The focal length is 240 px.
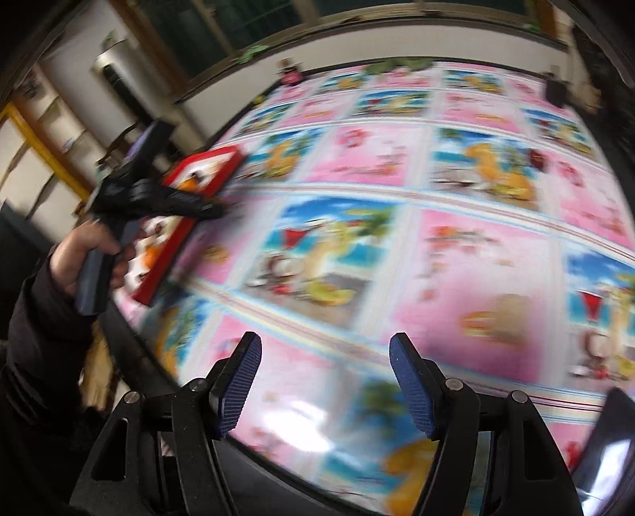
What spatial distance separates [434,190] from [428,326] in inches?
5.25

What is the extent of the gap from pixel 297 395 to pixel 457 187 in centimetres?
23.4

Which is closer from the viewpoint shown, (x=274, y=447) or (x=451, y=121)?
(x=274, y=447)

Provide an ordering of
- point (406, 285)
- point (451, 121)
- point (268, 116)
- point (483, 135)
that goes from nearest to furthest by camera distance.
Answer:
point (406, 285), point (483, 135), point (451, 121), point (268, 116)

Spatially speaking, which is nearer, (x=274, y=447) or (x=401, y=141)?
(x=274, y=447)

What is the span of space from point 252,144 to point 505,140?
0.418 m

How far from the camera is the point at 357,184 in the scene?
0.248 m

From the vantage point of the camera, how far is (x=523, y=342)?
4.90 inches

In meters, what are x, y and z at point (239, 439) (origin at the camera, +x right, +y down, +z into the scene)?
(-0.070, 0.138, 0.158)

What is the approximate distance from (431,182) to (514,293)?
0.442 ft

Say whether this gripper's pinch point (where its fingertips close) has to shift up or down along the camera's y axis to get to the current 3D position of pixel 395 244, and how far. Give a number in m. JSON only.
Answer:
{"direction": "up", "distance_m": 0.061}

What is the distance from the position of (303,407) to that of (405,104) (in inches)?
16.63

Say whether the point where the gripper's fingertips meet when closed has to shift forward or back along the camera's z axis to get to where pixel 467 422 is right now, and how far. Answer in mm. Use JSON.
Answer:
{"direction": "back", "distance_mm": 77}

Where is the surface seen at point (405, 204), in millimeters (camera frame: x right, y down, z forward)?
(77, -65, 215)

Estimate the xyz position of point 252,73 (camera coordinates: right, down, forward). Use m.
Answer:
(-0.477, -1.335, 1.171)

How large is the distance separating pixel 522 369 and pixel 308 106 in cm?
53.1

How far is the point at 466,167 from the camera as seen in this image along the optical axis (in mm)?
211

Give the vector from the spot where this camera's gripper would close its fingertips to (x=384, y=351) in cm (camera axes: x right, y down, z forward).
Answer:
(4.1, 1.8, 3.2)

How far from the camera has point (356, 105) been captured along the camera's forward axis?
0.349 metres

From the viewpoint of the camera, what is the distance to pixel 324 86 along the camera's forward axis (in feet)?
1.514

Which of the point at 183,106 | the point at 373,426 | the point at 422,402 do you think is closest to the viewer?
the point at 422,402

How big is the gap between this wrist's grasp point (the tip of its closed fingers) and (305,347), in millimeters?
60

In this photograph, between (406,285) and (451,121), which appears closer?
(406,285)

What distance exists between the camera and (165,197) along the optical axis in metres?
0.191

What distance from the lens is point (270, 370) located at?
0.596 ft

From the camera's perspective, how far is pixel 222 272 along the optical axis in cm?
25.6

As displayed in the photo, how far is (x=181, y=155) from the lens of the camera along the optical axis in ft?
5.156
